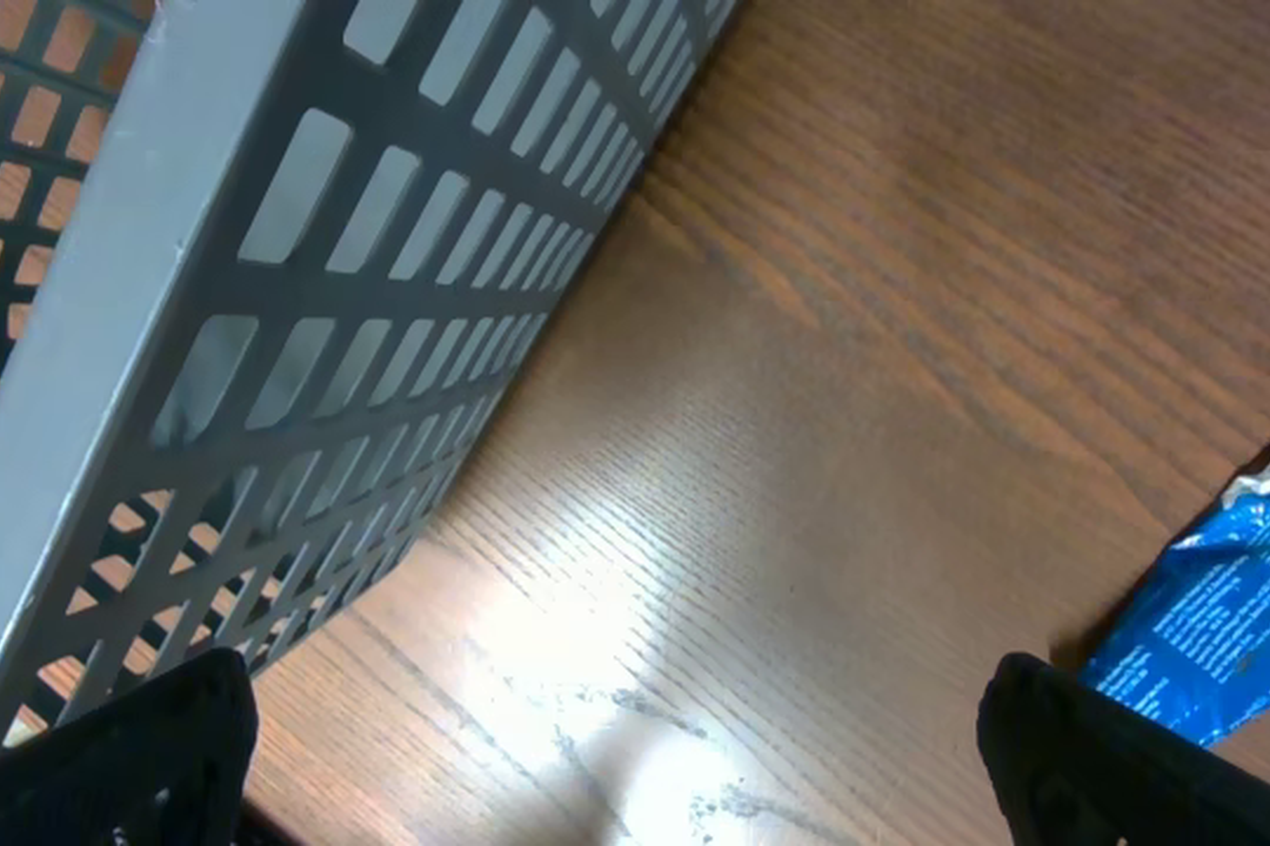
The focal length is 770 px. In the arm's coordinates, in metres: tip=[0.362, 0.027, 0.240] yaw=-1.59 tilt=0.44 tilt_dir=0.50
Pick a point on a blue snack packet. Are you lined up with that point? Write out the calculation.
Blue snack packet: pixel (1242, 619)
Going straight down, the gripper lands at: (740, 461)
Error right in the picture ~ 0.184 m
Error up in the picture ~ -0.046 m
Picture right, in the arm's axes = (cos(yaw), sin(yaw)) = (cos(-1.59), sin(-1.59)) = (-0.019, -1.000)
Picture up, in the arm's axes = (-sin(yaw), cos(yaw)) = (1.000, -0.019)
Move = error right * picture right + error up * picture up = 0.184 * (-0.019, -1.000) + (-0.046) * (1.000, -0.019) = (-0.049, -0.183) m
Goal = tip + move = (0.362, 0.027) + (-0.049, -0.183) = (0.313, -0.156) m
Length of the move = sqrt((-0.049)**2 + (-0.183)**2) = 0.189 m
Lined up (within 0.02 m)? 0.189 >= 0.02, so no
